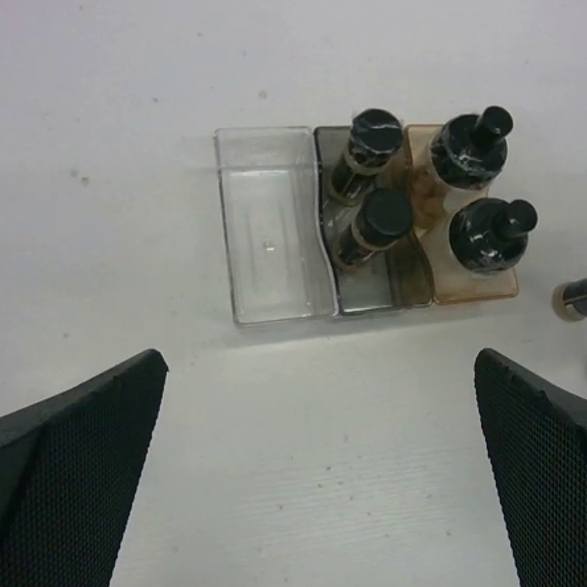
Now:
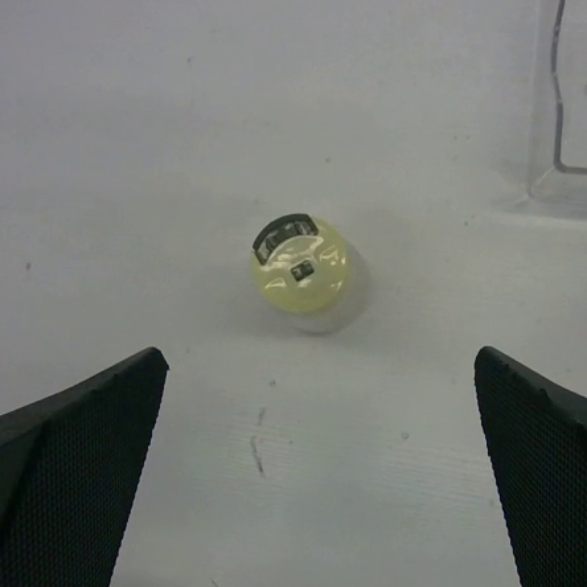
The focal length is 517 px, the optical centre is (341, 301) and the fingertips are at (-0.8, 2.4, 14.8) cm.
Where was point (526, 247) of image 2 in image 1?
[243, 372]
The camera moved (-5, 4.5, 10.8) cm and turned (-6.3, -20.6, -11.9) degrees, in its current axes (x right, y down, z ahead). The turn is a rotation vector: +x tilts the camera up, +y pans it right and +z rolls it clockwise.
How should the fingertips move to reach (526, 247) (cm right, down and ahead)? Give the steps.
Match in image 1: (243, 372)
Lens distortion: small
With the camera's turn undone = (243, 372) rotated by (6.3, 20.6, 11.9) degrees = (423, 312)
Shift in x = 423 − 526 = -103 px
Pixels from centre = 423 − 341 = 82 px
Depth = (focal length × move right − pixels from centre × move ahead) ÷ shift = (517 × (-5) − 82 × 10.8) ÷ (-103) = (-2585 − 885.6) ÷ (-103) = -3470.6 ÷ (-103) = 33.7 cm
Right of the camera = (x − centre x) × depth ÷ focal length = (526 − 341) × 33.7 ÷ 517 = 12.1 cm
Down from the camera = (y − centre y) × depth ÷ focal length = (247 − 301) × 33.7 ÷ 517 = -3.5 cm
Offset = (right, down, depth) − fingertips = (12.1, -3.5, 33.7) − (-0.8, 2.4, 14.8) = (12.9, -5.9, 18.9) cm
Between the fingers? no
